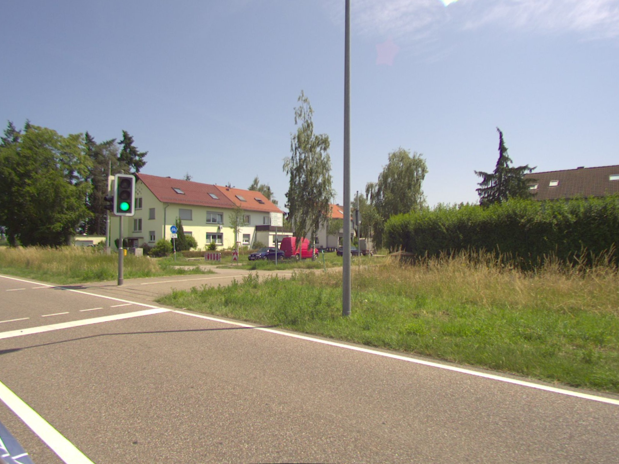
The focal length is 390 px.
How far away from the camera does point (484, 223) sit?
675 inches

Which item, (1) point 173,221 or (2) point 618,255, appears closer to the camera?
(2) point 618,255

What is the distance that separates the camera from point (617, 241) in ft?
46.2

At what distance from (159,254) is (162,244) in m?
1.15

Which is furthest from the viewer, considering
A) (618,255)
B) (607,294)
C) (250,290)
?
(618,255)

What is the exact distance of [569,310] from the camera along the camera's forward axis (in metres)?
7.37

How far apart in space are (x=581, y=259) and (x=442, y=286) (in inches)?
324

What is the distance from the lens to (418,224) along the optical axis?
2167 centimetres

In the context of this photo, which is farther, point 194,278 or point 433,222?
point 433,222

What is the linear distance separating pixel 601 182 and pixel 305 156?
32411 millimetres

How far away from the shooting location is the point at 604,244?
46.6ft

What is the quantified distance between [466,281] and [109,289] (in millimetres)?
11007

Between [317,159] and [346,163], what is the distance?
18822 mm

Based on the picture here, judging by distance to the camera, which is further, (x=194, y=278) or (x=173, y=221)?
(x=173, y=221)

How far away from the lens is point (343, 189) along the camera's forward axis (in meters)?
7.00

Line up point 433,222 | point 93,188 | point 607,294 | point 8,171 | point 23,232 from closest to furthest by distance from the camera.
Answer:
point 607,294 → point 433,222 → point 8,171 → point 23,232 → point 93,188

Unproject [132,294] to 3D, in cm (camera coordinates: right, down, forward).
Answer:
(-522, 179, 1119)

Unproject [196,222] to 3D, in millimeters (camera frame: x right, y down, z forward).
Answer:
(-14428, -1165, 48759)

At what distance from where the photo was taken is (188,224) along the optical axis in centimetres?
4773

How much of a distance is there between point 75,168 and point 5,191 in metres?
9.87

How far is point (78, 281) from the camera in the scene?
47.4 feet

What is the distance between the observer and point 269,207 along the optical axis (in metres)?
62.9

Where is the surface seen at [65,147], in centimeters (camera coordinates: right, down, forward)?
(-3712, -1242, 5722)
